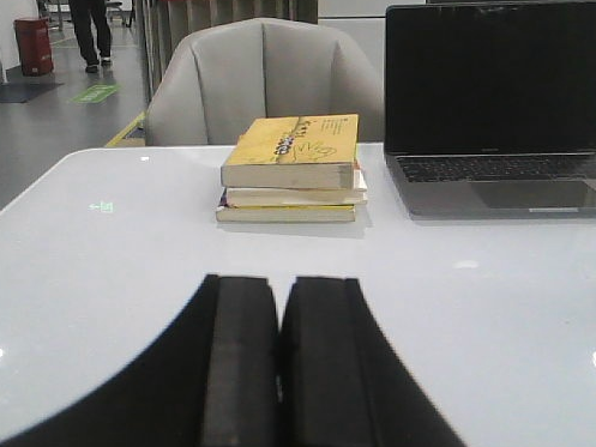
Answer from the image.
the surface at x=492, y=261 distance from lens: 559mm
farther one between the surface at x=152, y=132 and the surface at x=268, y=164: The surface at x=152, y=132
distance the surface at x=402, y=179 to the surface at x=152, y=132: 518mm
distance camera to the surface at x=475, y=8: 787mm
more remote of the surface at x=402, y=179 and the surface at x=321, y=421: The surface at x=402, y=179
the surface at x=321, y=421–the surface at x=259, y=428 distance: 8mm
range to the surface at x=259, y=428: 77mm
